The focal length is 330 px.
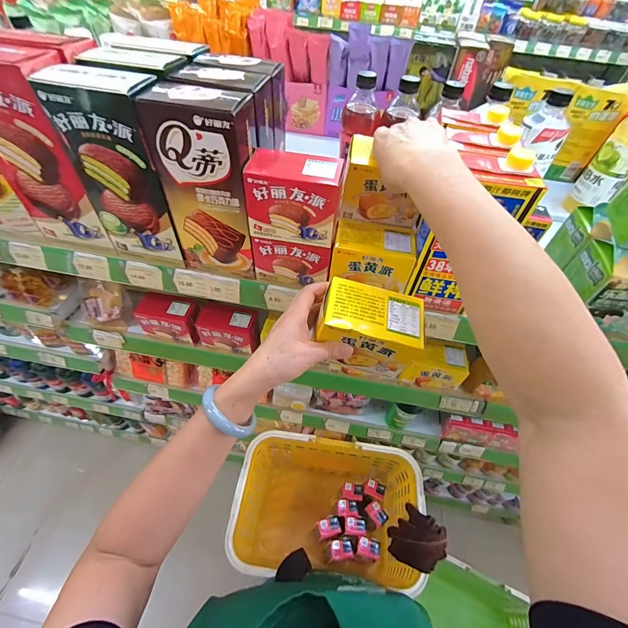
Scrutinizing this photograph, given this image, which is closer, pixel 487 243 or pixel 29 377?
pixel 487 243

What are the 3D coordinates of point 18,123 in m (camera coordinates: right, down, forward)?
(-0.335, -0.216, 0.371)

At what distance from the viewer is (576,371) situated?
19.4 cm

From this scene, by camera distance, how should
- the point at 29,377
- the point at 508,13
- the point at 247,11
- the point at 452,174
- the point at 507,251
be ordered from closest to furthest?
the point at 507,251
the point at 452,174
the point at 247,11
the point at 29,377
the point at 508,13

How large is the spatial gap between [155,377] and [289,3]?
188.8 cm

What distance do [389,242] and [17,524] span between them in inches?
70.56

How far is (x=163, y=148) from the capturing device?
355 mm

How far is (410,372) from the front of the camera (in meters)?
0.620

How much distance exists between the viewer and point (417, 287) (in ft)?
1.453

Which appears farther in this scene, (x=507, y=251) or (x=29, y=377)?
(x=29, y=377)

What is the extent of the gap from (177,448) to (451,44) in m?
0.839

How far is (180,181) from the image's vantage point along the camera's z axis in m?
0.382

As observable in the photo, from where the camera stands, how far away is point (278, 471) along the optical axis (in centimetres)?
101.6

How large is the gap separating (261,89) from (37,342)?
913 millimetres

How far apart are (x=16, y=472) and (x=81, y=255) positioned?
150.2 centimetres

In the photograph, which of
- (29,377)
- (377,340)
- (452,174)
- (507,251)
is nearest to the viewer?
(507,251)

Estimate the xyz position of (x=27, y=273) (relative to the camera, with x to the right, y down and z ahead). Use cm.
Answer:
(-56.2, -7.9, 64.1)

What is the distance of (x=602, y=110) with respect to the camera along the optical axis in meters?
0.612

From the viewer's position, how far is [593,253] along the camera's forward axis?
1.366 feet

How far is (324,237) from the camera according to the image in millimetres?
405

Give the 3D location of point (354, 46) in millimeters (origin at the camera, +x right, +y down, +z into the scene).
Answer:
(80, -522, 638)

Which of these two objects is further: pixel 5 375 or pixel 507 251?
pixel 5 375

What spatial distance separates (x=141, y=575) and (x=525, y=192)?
530mm
